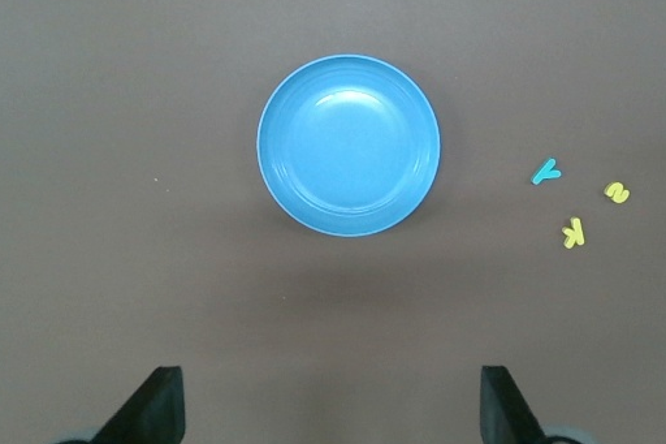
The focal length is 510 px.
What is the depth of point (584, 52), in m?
0.551
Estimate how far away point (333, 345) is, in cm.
61.4
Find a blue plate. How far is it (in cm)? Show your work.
Location: (350, 145)
Edges: (256, 145), (440, 145)
Size in the image = 440 − 256 = 184 px
Physical size ≈ 19.8 cm
Depth = focal length × physical size ÷ size in the image = 510 × 19.8 ÷ 184 = 54.9 cm
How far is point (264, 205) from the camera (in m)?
0.583
